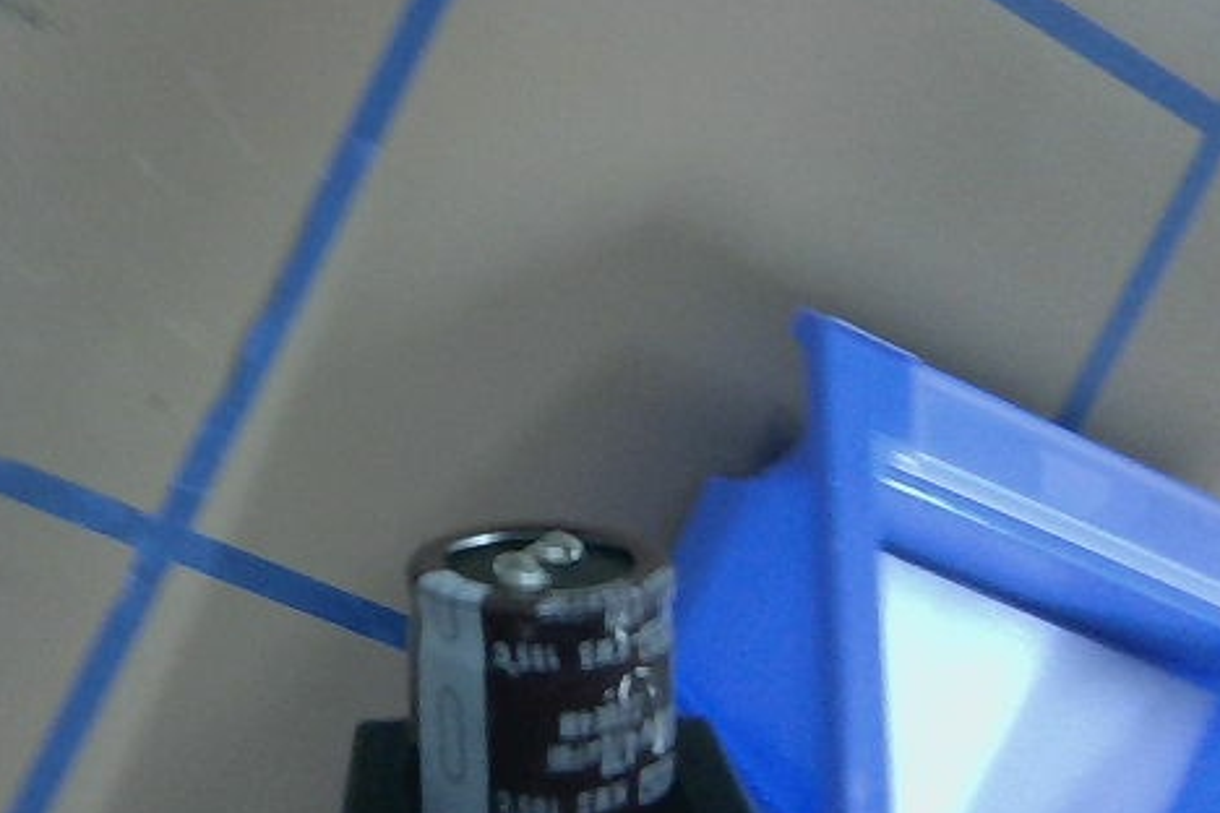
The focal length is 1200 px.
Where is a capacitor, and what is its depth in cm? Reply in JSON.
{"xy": [543, 621], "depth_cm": 13.2}
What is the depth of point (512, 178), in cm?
32.6
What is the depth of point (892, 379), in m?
0.305
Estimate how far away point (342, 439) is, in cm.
32.5
